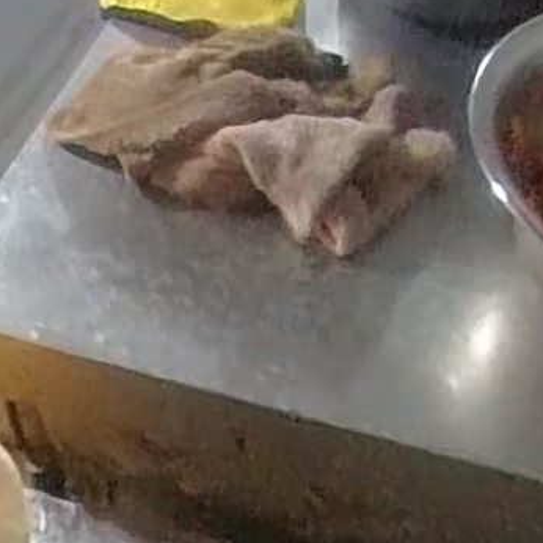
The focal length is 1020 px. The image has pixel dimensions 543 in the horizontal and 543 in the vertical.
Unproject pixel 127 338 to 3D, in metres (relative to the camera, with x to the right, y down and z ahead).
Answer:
(-0.069, 0.032, 0.493)

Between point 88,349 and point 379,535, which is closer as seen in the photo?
point 88,349

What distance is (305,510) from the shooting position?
54.7 centimetres

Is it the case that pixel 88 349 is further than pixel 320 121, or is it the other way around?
pixel 320 121

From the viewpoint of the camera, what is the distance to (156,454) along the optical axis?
0.550 metres

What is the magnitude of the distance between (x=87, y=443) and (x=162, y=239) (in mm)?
120

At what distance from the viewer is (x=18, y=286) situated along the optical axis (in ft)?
1.697

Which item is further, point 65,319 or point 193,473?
point 193,473

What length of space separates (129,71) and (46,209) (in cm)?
9.1

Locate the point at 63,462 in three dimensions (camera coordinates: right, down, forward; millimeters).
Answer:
(-117, 107, 582)

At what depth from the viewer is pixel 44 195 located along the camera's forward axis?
21.89 inches

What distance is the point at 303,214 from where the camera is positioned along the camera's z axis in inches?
20.94

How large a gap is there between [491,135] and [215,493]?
0.799 ft

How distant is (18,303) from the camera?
50.8cm

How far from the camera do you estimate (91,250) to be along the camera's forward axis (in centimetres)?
53.1

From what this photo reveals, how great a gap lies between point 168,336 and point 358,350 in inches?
3.63

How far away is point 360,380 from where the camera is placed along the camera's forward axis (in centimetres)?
48.5

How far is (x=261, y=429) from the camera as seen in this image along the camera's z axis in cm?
50.0

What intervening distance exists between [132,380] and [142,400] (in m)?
0.016

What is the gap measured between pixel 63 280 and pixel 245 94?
0.139m

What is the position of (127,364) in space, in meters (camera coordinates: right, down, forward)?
(-0.069, 0.044, 0.494)
